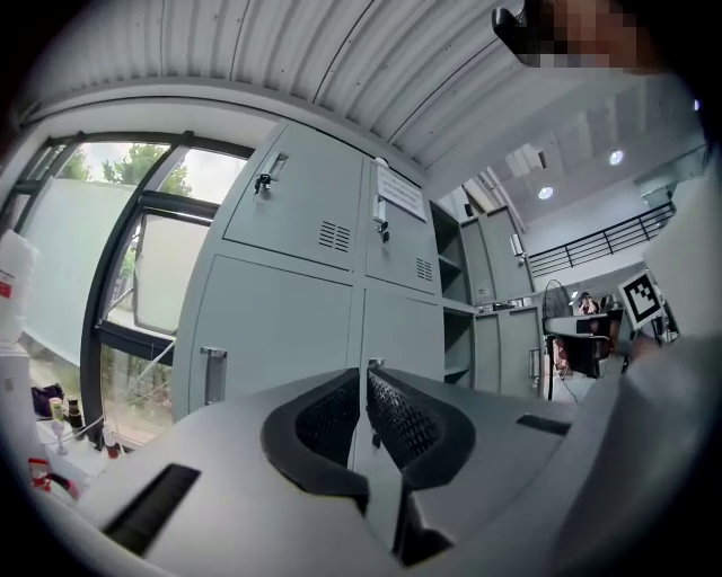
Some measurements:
Distance of the spot at (480, 145) from the lens (inches)? Leave out the unit. 38.7
does the camera sit more than 29 inches from the spot at (450, 157) yes
How far off is the spot at (481, 206) from whoever took this picture (inches)? Leave out the unit. 158.5
Quick one: depth of the spot at (502, 216) (inches)? Leave out the unit. 23.5
From where the camera sits, does the spot at (217, 179) lie nearer than the spot at (393, 269)? no
What distance separates the spot at (415, 337) from the camera (inches)? Leave out the unit. 16.3
Using depth, how far is the spot at (502, 216) from the spot at (481, 206) (inches)? Leave out the unit. 192.0
